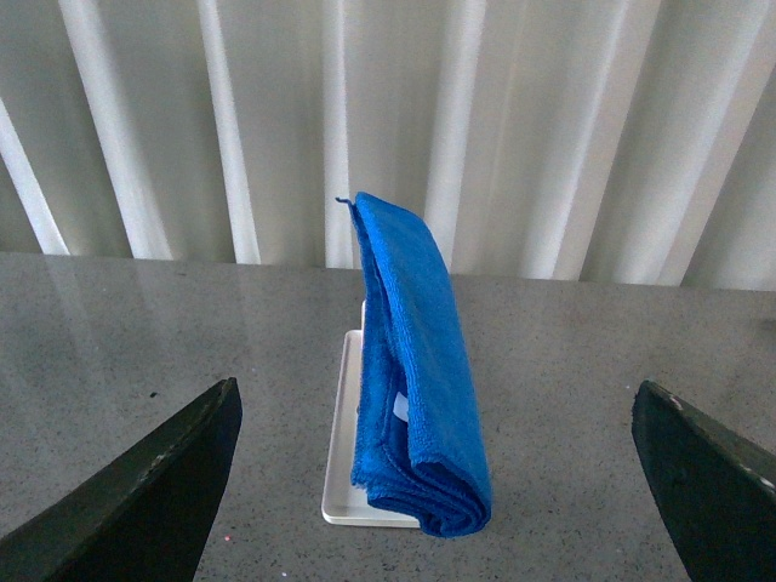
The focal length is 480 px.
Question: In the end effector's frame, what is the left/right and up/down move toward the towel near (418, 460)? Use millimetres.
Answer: right 8mm and down 128mm

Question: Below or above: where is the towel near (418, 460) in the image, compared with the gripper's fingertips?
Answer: below

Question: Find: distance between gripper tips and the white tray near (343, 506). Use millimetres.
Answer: 324mm

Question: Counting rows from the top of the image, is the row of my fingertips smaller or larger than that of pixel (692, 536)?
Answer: smaller

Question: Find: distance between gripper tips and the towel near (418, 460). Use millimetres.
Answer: 161mm

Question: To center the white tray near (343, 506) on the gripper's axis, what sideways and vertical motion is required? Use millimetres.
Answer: left 44mm and down 269mm

